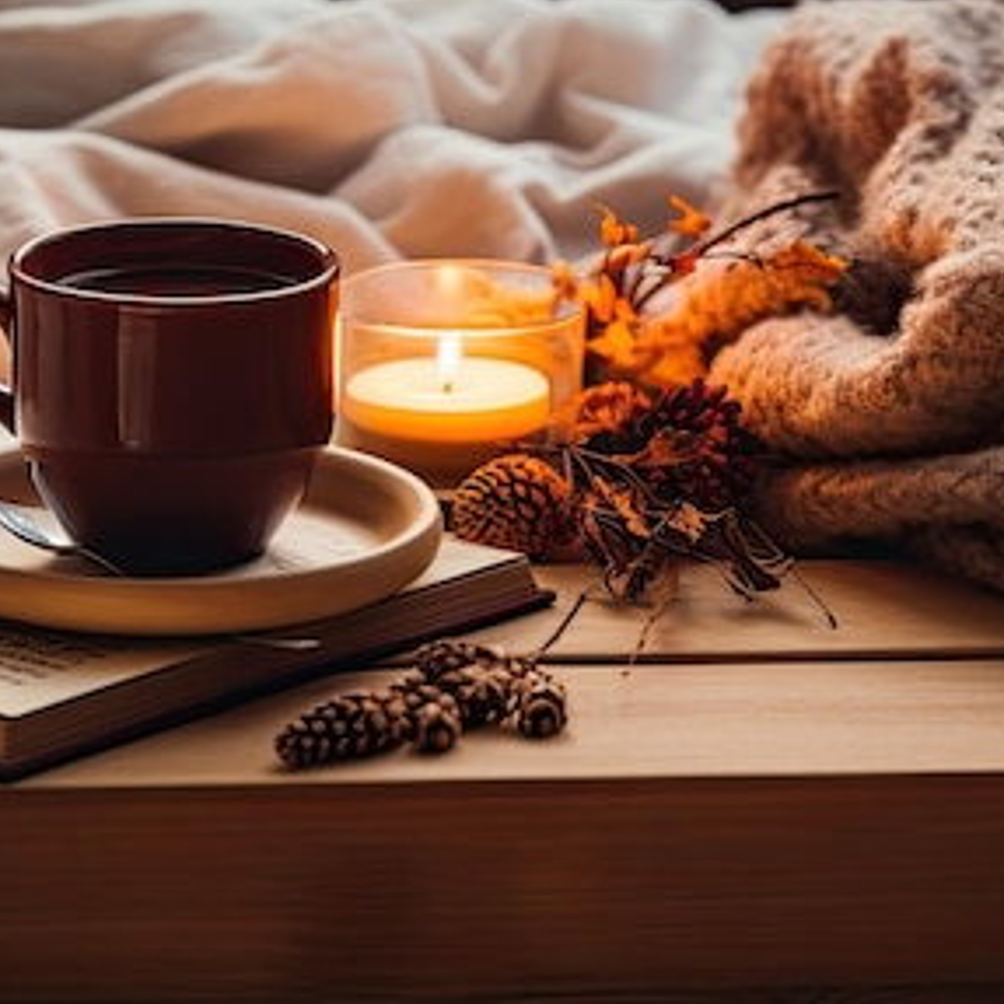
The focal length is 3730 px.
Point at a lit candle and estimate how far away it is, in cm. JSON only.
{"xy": [446, 407], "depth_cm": 115.8}
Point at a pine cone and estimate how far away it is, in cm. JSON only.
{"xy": [372, 725], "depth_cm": 96.8}
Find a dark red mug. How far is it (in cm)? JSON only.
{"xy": [159, 383], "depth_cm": 99.3}
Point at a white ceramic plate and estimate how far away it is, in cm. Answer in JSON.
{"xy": [271, 589], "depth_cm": 99.1}
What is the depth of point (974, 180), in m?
1.119
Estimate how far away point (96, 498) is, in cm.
100.8
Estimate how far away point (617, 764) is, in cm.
96.6
